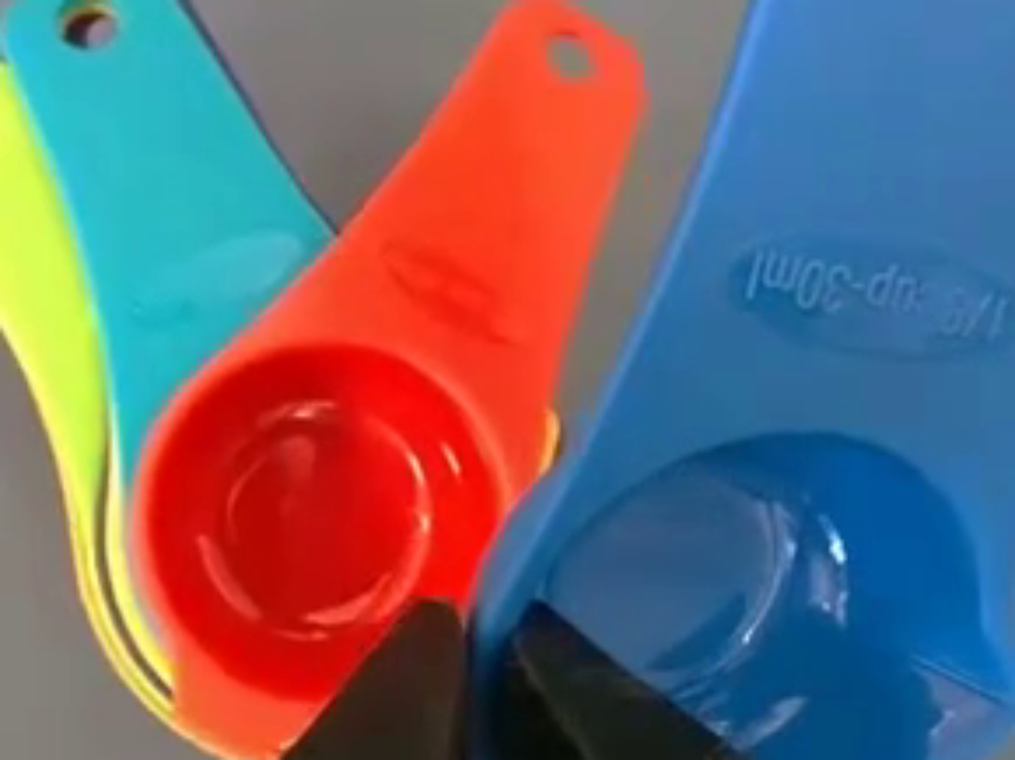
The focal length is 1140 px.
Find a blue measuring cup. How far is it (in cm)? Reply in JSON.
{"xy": [771, 527], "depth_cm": 11.2}
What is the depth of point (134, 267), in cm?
16.9
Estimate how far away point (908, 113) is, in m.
0.08
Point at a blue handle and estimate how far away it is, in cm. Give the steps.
Location: (197, 218)
Endpoints: (75, 234), (292, 179)
Apparent span = √((292 − 75)² + (234 − 179)²) = 224 px
True span ≈ 3.4 cm
Distance = focal length × true span / apparent span = 1140 × 3.4 / 224 = 17.3 cm
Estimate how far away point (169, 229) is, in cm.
17.2
